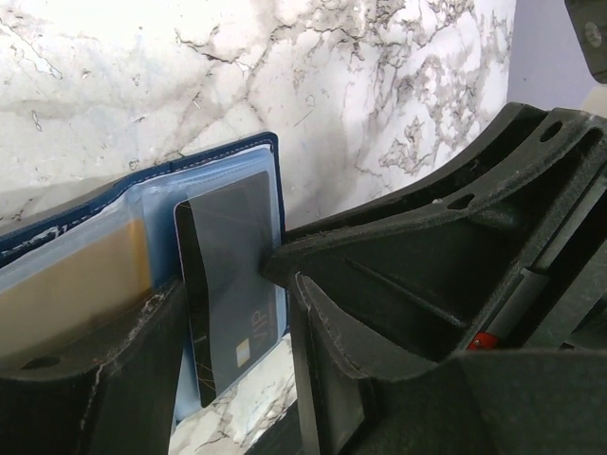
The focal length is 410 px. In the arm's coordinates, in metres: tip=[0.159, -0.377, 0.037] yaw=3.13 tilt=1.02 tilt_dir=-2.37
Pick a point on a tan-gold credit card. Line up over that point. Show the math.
Tan-gold credit card: pixel (45, 312)
Where the gripper would land: (212, 275)
Gap right in the image ≈ -0.061 m
Gap up in the image ≈ 0.004 m
Image right, in the arm's axes = (cos(yaw), sin(yaw)) = (cos(3.13), sin(3.13)) = (-1.000, 0.012)
Image up, in the arm's axes = (-sin(yaw), cos(yaw)) = (-0.012, -1.000)
Move = gap right · image right + gap up · image up = -0.061 · (-1.000, 0.012) + 0.004 · (-0.012, -1.000) = (0.061, -0.005) m
Target = tip + move = (0.159, -0.377) + (0.061, -0.005) = (0.220, -0.382) m
Distance to move = √(0.061² + (-0.005)²) = 0.061 m
Lined up to begin with (within 0.02 m)? 0.061 ≥ 0.02, so no
